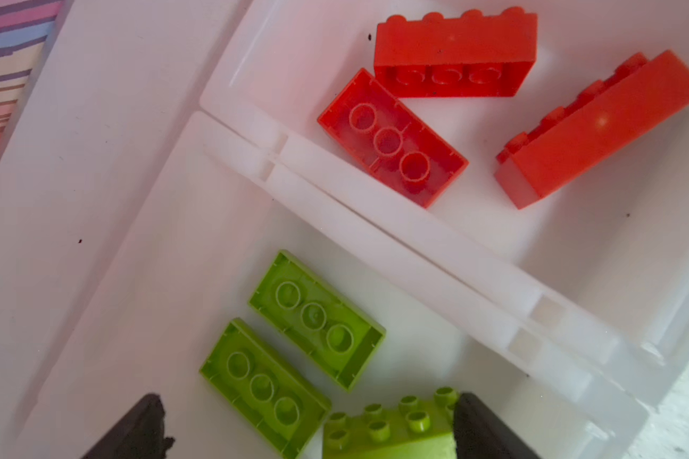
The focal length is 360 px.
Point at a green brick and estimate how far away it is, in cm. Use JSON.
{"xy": [328, 327], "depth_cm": 17.5}
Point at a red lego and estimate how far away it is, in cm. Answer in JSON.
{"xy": [399, 149], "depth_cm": 15.8}
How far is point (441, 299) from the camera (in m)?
0.100
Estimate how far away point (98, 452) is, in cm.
7.3
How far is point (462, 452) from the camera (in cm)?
9.0
